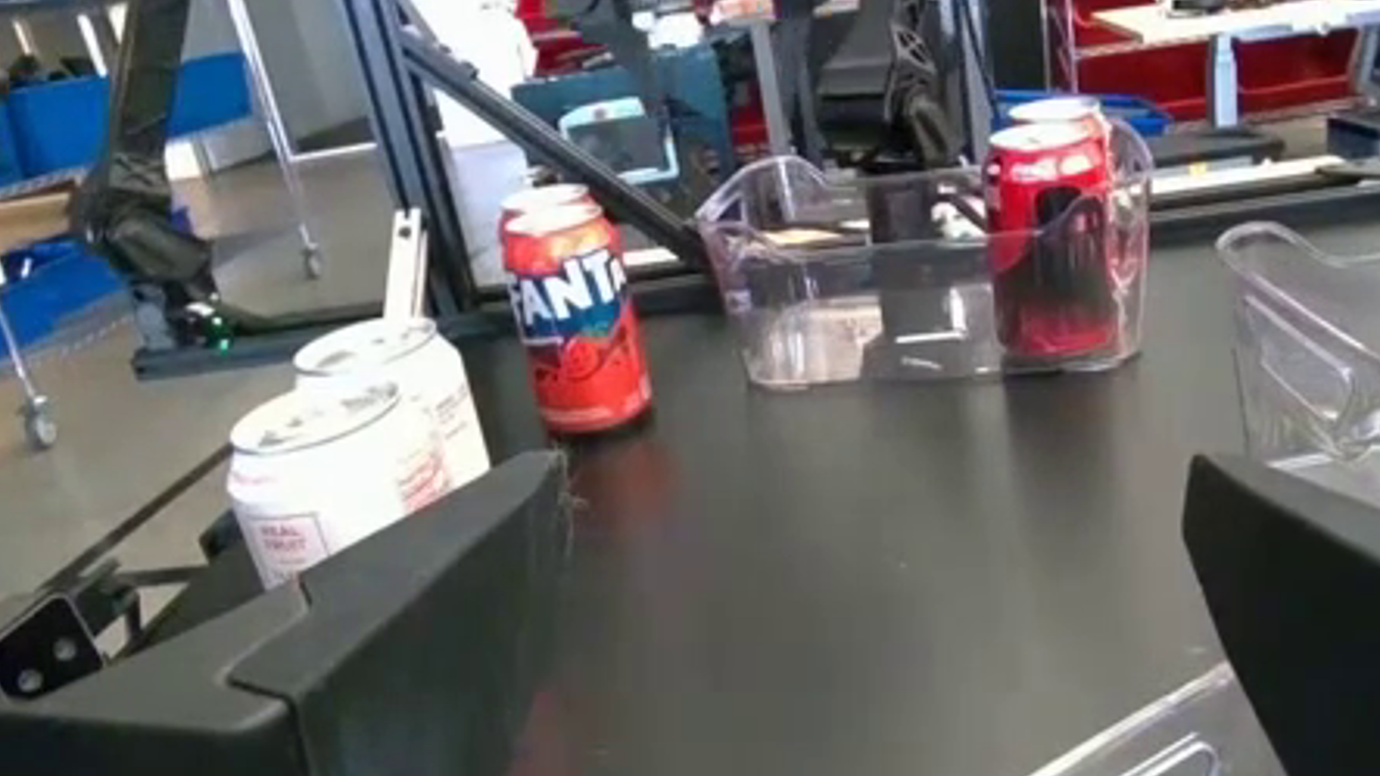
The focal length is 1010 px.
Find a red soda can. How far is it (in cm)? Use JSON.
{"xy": [565, 244], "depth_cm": 53.7}
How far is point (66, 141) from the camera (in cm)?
314.4
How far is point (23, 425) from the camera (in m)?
3.078
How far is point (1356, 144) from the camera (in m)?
0.762
